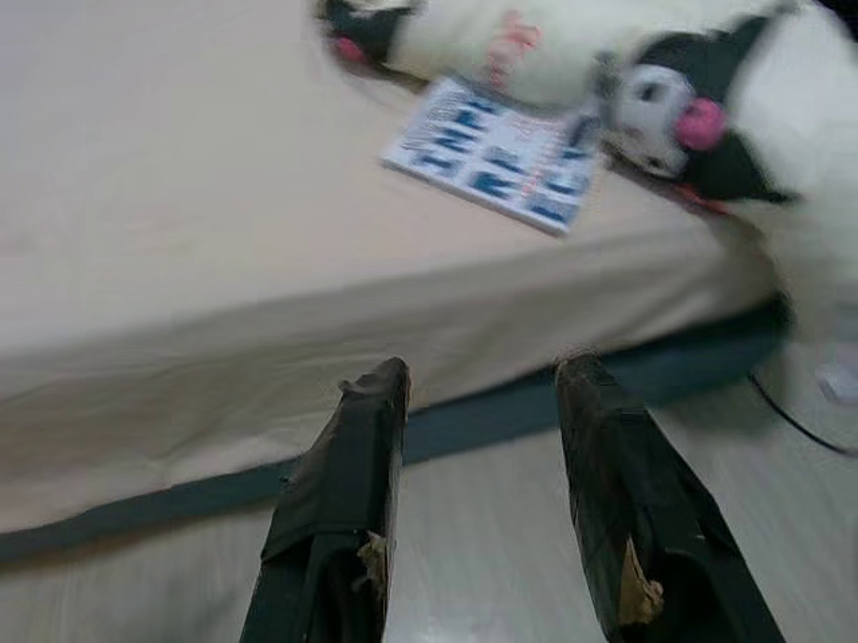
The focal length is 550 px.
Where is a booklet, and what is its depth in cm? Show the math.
Position in the image: (503, 156)
Endpoints: (420, 106), (591, 177)
Size in pixels = sqrt((591 - 420)**2 + (177 - 106)**2) = 185 px
Physical size ~ 20.1 cm
Depth = focal length * physical size / size in pixels = 550 * 20.1 / 185 = 59.8 cm
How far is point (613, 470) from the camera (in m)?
0.072
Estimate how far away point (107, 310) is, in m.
0.502
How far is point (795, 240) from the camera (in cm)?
48.6
